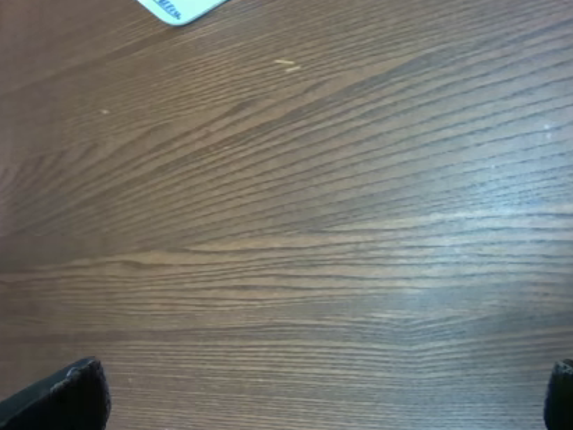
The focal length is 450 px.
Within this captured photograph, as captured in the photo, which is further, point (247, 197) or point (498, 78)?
point (247, 197)

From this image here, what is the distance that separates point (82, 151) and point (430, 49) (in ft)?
1.196

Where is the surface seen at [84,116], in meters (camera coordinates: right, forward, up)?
(-0.213, 0.497, 0.104)

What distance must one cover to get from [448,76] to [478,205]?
9.8 centimetres

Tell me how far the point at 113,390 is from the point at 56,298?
0.395 ft

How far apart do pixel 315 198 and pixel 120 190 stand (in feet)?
0.699

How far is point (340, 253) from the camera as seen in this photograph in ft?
1.150

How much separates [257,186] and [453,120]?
0.551 ft

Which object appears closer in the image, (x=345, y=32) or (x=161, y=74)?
(x=345, y=32)

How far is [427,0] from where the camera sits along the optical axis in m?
0.333

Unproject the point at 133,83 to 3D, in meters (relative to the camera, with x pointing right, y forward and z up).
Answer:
(-0.153, 0.468, 0.133)

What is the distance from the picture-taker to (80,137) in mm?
498

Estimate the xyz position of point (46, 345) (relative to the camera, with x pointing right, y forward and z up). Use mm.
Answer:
(-252, 497, -138)

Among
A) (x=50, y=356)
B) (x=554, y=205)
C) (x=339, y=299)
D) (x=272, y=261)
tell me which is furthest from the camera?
(x=50, y=356)

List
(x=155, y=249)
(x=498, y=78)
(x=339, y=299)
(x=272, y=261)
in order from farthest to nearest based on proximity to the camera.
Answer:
1. (x=155, y=249)
2. (x=272, y=261)
3. (x=339, y=299)
4. (x=498, y=78)

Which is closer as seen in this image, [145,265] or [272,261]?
[272,261]

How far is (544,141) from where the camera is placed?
28.8 cm

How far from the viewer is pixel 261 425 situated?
372 mm

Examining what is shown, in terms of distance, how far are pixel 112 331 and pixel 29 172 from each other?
0.701ft

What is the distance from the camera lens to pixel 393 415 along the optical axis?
1.056 ft

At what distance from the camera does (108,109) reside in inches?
18.95

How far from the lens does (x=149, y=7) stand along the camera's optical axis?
1.345 ft

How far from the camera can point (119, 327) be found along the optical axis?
45.1 cm
